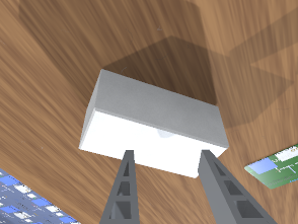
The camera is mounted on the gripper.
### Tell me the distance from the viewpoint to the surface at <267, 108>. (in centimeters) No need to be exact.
20 centimeters

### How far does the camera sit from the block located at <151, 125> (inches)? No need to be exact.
6 inches

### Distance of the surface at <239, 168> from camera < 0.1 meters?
no

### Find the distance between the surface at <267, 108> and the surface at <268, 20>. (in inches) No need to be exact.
3 inches

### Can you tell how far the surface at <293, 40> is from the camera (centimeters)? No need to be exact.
16 centimeters

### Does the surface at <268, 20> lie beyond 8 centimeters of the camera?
yes

